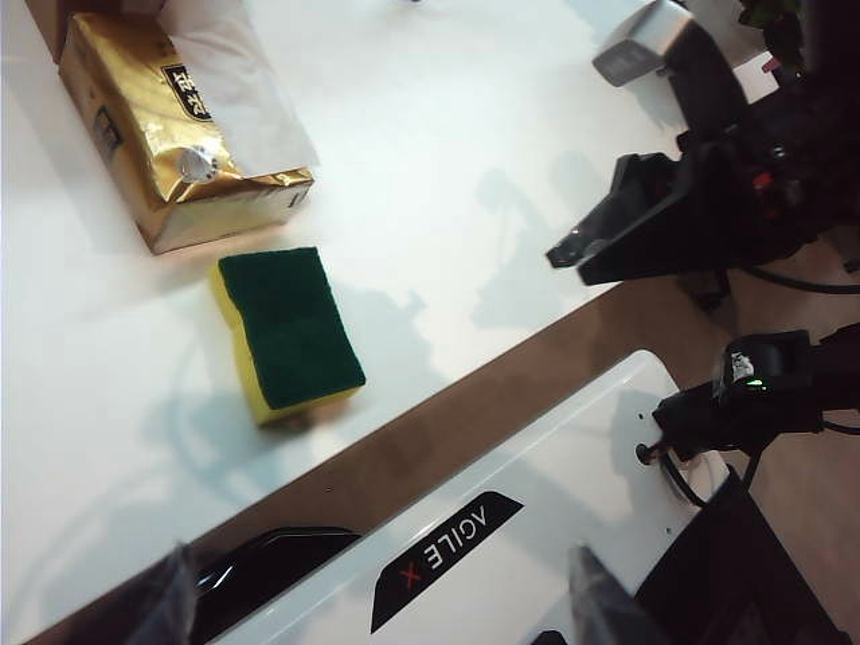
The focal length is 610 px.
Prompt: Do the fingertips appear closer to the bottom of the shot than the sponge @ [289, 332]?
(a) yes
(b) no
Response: a

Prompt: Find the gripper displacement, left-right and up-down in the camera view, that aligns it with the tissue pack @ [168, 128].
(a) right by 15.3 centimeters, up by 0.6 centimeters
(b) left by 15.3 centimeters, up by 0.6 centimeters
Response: b

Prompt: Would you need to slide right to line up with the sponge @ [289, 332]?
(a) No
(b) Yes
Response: a

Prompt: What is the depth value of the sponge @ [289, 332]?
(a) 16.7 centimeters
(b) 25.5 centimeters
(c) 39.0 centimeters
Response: c

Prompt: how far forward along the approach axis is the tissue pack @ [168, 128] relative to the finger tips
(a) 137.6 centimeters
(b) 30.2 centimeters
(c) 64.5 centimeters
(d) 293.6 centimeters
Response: b

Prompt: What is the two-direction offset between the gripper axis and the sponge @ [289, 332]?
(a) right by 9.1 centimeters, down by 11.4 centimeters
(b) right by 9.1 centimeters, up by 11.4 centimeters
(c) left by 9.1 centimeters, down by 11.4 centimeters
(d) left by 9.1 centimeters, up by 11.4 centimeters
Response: c

